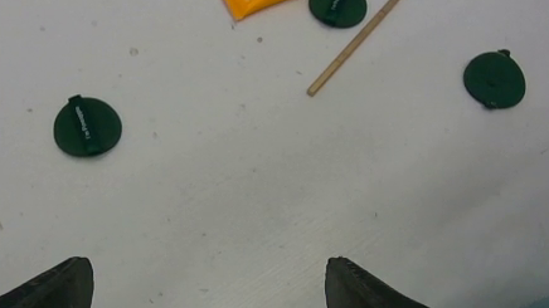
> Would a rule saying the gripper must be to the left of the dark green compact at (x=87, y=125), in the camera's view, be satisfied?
no
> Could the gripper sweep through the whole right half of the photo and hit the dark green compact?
no
